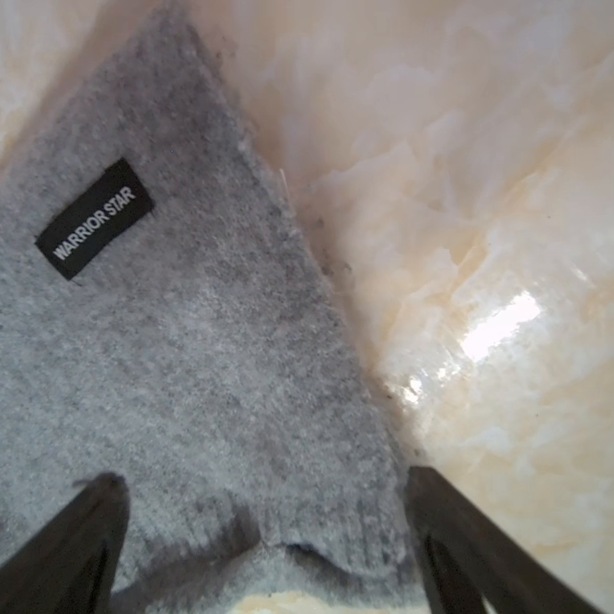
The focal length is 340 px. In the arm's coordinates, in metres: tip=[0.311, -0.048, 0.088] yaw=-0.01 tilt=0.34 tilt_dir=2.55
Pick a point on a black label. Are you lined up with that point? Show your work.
Black label: at (94, 218)
Spot straight below the gripper: (297, 391)
Gap right in the image ≈ -0.086 m
Gap up in the image ≈ 0.066 m
Image right, in the arm's axes = (cos(yaw), sin(yaw)) = (cos(-0.01), sin(-0.01)) = (1.000, -0.010)
Image up, in the arm's axes = (-sin(yaw), cos(yaw)) = (0.010, 1.000)
Move = gap right × image right + gap up × image up = -0.086 × (1.000, -0.010) + 0.066 × (0.010, 1.000) = (-0.085, 0.067) m
Goal = tip + move = (0.311, -0.048) + (-0.085, 0.067) = (0.226, 0.019) m
Length of the move = √((-0.085)² + 0.067²) = 0.108 m
Lined up (within 0.02 m)? 0.108 ≥ 0.02, so no
